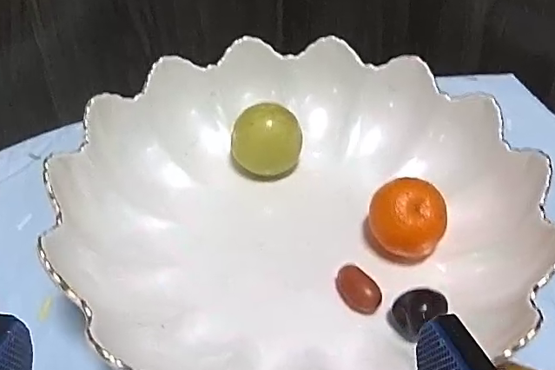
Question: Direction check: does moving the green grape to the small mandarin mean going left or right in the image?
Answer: Right

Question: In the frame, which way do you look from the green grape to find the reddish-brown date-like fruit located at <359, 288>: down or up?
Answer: Down

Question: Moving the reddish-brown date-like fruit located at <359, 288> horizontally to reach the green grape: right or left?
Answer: Left

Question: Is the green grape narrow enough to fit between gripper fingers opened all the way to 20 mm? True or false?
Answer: False

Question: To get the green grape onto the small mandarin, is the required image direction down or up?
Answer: Down

